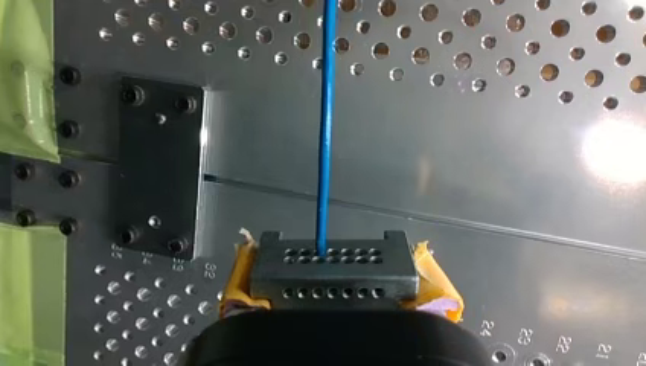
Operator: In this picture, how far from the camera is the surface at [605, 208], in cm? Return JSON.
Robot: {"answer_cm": 22.5}
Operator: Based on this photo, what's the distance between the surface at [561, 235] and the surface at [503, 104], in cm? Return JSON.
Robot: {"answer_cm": 7.2}
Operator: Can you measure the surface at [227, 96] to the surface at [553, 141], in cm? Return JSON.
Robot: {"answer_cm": 16.7}
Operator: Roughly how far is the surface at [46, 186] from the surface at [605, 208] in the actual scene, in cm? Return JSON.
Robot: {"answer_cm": 31.0}
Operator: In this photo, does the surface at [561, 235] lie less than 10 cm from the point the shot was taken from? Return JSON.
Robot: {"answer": false}
